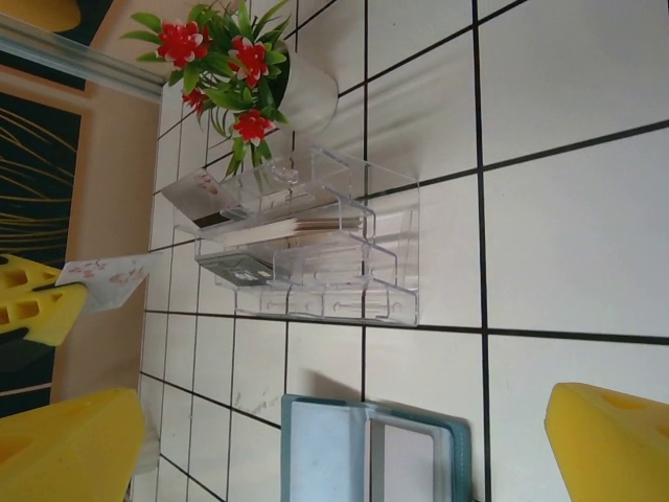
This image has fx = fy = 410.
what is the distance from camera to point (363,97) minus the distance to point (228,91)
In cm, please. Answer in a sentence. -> Along the optical axis, point (363,97) lies beyond point (228,91) by 4.6 cm.
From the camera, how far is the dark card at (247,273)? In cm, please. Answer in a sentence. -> The dark card at (247,273) is at a depth of 35.3 cm.
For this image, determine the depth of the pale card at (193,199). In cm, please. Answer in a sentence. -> Relative to the camera, the pale card at (193,199) sits at a depth of 33.8 cm.
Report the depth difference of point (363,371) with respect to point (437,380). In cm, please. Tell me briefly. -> Depth-wise, point (363,371) exceeds point (437,380) by 4.8 cm.
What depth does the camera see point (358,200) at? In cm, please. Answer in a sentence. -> The estimated depth of point (358,200) from the camera is 33.8 cm.
